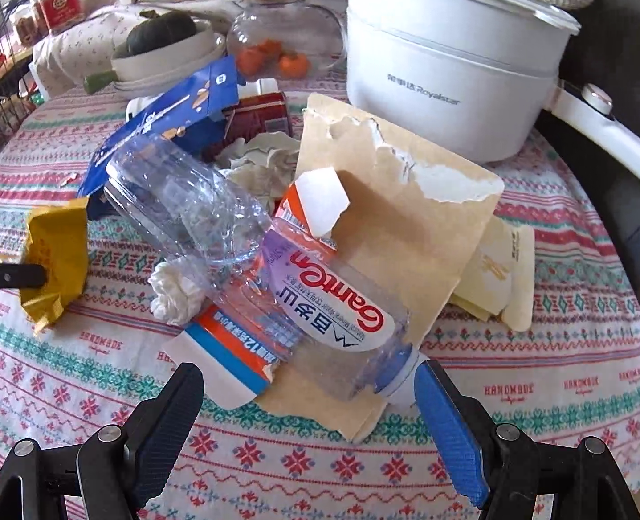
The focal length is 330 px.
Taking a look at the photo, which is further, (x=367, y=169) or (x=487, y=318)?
(x=487, y=318)

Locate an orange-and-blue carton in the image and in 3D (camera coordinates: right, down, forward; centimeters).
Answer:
(226,343), at (-5.8, 5.1, 19.5)

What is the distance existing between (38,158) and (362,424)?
487mm

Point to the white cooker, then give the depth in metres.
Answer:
[453, 75], 0.218 metres

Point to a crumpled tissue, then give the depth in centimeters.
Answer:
[177,292], 19.2 centimeters

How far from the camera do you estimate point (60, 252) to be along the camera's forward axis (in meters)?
0.20

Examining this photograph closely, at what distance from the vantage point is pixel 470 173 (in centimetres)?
14.5

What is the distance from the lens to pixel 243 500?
0.15 meters

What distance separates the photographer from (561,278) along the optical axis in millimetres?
231

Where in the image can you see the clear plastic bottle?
[266, 276]

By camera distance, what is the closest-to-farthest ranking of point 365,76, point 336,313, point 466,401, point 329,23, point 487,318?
point 466,401
point 336,313
point 487,318
point 365,76
point 329,23

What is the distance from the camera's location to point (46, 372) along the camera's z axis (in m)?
0.17

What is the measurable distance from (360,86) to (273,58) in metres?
0.15

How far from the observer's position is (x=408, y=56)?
0.23 meters

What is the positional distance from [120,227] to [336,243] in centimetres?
18.9

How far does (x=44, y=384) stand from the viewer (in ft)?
0.56

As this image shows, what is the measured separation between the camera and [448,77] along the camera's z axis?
0.22 metres

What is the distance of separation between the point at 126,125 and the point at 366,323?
0.28 m

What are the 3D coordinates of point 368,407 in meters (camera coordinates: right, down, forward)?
(0.029, 0.086, 0.179)

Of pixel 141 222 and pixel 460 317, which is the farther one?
pixel 460 317

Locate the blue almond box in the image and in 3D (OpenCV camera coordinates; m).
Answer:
(168, 120), at (-0.118, -0.111, 0.226)

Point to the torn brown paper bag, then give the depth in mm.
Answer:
(404, 223), 183 mm

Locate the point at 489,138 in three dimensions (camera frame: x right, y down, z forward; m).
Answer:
(0.156, -0.112, 0.264)
